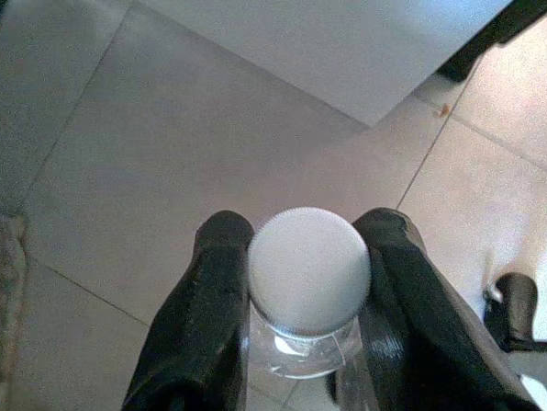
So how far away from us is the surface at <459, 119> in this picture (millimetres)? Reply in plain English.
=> From where the picture was taken, the surface at <459, 119> is about 658 mm away.
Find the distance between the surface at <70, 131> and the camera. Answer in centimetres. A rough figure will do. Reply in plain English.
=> The distance between the lens and the surface at <70, 131> is 69 cm.
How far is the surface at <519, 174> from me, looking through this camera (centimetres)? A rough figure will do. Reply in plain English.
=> The surface at <519, 174> sits 65 cm from the camera.
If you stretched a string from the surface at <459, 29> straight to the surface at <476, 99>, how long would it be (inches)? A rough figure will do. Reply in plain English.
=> The 3D distance between the surface at <459, 29> and the surface at <476, 99> comes to 17 in.
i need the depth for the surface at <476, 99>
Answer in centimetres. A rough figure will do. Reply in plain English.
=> From the lens, the surface at <476, 99> is about 66 cm away.
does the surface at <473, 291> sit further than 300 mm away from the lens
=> yes
